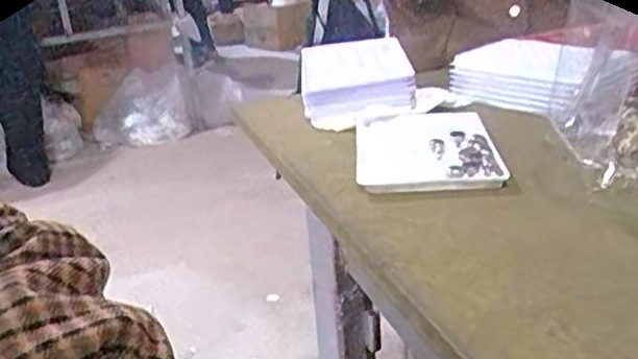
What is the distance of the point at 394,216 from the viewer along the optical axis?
1.325ft

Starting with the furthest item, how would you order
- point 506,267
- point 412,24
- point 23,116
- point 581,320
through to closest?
point 23,116, point 412,24, point 506,267, point 581,320

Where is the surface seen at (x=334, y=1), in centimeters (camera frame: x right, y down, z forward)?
(2.0, -23.8, 90.9)

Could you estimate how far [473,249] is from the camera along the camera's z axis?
357 mm

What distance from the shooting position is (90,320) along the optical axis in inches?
10.29

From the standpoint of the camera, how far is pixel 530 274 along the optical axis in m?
0.333

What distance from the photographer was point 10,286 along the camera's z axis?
268mm

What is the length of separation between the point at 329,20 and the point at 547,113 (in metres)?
0.443

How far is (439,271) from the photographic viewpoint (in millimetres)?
342

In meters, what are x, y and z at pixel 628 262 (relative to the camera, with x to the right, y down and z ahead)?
(0.152, 0.041, 0.332)

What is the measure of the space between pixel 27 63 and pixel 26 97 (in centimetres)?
12.6

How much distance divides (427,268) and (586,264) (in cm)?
7.9

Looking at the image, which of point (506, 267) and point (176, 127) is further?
point (176, 127)

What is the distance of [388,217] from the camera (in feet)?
1.322

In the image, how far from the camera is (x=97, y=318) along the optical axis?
10.37 inches

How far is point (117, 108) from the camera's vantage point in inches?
112.47

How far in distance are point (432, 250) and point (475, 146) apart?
0.133m

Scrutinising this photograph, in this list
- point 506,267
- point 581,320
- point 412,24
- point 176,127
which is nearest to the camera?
point 581,320

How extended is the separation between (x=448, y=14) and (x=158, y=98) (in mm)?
2096

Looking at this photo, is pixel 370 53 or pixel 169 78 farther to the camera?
pixel 169 78

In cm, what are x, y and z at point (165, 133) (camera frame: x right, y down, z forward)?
(-62.4, -18.8, 274.8)

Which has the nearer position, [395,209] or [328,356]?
[395,209]

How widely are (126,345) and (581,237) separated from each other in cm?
23.9
